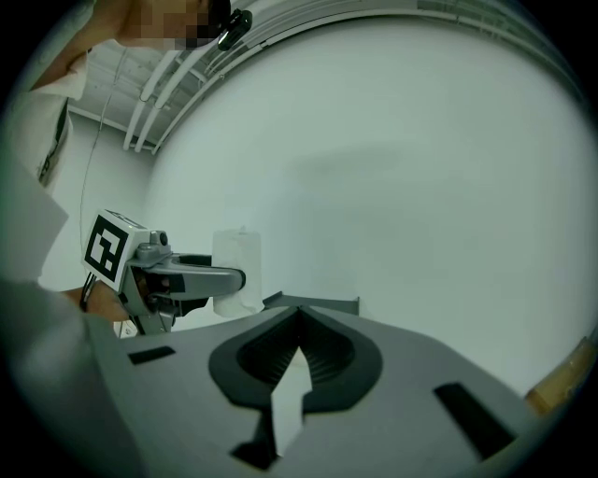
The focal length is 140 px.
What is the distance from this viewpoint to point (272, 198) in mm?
345

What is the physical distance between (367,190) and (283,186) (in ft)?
0.639

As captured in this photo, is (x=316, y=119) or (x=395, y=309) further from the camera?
(x=316, y=119)

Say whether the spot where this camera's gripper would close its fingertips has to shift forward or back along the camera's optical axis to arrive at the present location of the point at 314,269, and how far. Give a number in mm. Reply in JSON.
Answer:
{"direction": "forward", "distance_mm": 177}

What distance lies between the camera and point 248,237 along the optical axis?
6.08 inches

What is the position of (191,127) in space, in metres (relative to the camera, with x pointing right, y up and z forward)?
(-0.835, 0.844, 0.758)

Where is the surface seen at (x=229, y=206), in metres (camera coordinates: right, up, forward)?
(-0.220, 0.094, 0.410)

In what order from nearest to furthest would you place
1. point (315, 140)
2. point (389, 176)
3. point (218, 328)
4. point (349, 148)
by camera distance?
1. point (218, 328)
2. point (389, 176)
3. point (349, 148)
4. point (315, 140)

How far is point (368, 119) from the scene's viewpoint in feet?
0.871

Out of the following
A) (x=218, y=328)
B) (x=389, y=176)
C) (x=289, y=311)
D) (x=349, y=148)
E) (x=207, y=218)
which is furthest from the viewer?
(x=207, y=218)

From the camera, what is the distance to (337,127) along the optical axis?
11.63 inches

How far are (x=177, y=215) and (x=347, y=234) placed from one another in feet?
2.578

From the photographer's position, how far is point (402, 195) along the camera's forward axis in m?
0.230

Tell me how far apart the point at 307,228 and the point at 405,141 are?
0.295 meters

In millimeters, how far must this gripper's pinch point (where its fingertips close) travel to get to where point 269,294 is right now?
239

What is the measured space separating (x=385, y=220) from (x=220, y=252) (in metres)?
0.271

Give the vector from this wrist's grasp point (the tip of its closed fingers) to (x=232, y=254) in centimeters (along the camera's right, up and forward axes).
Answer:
(-6.8, 3.3, 4.2)

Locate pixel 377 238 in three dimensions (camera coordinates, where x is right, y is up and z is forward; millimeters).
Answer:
(145, -3, 242)

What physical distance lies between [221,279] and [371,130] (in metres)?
0.403

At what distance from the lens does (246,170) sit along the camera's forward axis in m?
0.399

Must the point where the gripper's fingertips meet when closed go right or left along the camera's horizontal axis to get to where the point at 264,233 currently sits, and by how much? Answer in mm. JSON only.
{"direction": "left", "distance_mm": 79}

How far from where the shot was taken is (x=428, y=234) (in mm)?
205

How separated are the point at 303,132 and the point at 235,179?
250mm

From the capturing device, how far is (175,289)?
10.3 centimetres

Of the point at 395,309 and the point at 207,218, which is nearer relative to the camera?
the point at 395,309

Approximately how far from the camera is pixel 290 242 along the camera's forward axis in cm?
31.3

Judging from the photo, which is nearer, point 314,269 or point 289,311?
point 289,311
